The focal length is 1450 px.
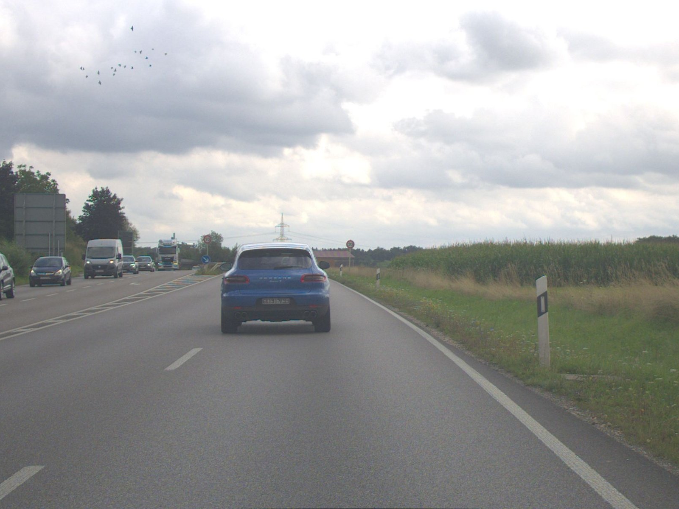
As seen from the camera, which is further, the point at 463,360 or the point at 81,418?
the point at 463,360

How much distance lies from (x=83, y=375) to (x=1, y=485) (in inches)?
323

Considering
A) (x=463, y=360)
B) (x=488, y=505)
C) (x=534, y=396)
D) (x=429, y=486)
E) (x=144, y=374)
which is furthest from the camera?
(x=463, y=360)

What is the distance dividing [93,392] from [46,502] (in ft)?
20.5

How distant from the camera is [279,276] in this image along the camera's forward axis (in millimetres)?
24082

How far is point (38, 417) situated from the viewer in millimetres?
12765

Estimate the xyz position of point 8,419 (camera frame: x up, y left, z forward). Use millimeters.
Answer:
(-1410, 2847, 12553)

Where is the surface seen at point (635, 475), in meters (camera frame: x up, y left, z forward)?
(-1.38, -1.86, 9.12)

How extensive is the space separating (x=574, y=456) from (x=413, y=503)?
2017 millimetres

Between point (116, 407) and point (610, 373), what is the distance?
590 centimetres

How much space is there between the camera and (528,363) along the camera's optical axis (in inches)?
678

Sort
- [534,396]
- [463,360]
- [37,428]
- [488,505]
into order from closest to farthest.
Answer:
1. [488,505]
2. [37,428]
3. [534,396]
4. [463,360]

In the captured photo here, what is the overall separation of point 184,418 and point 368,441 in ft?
7.60

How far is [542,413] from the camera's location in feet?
40.9

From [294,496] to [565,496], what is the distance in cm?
158

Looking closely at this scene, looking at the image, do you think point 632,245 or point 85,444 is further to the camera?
point 632,245

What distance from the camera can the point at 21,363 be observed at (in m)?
19.3

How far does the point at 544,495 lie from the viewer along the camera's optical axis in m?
8.54

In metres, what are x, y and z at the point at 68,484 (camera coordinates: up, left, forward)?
(-1.42, 1.69, 9.07)

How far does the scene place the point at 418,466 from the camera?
975 cm

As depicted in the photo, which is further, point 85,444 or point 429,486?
point 85,444

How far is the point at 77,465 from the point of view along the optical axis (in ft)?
32.0

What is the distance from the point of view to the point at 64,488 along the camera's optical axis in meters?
8.90
